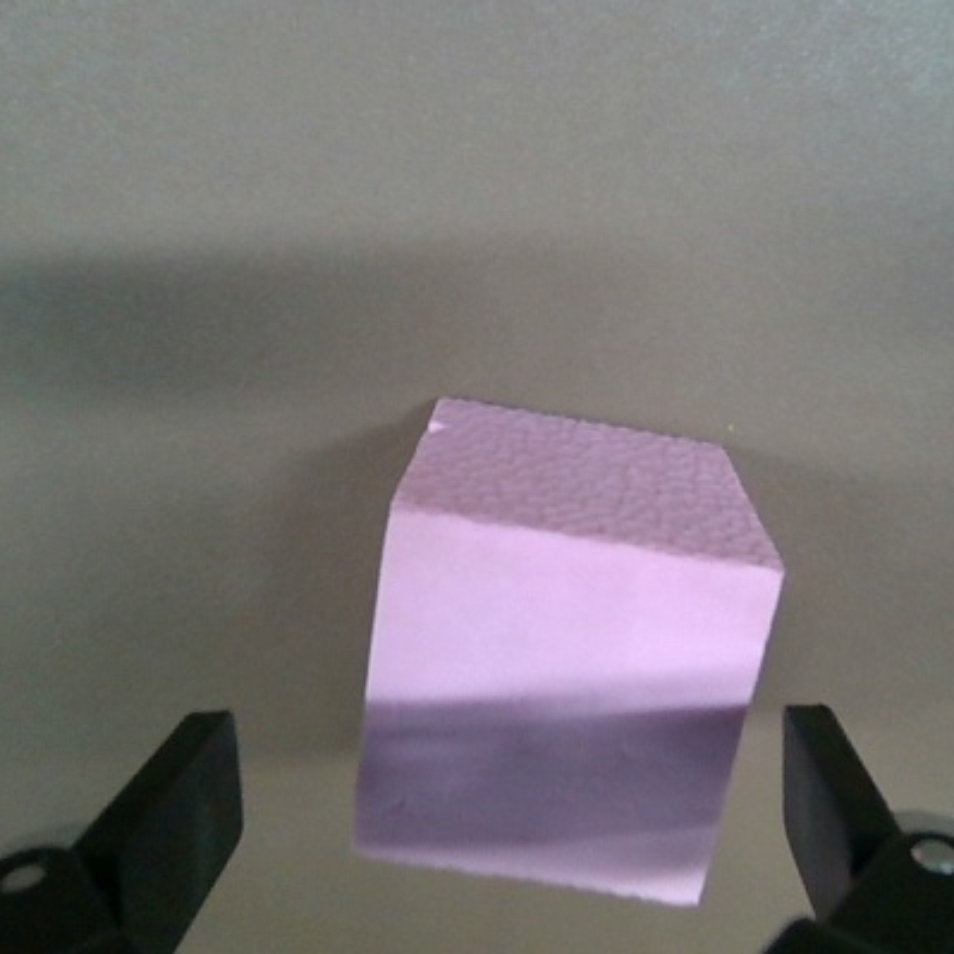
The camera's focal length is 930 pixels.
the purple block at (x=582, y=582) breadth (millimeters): 53
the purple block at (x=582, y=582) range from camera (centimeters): 12
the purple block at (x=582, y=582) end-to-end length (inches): 3
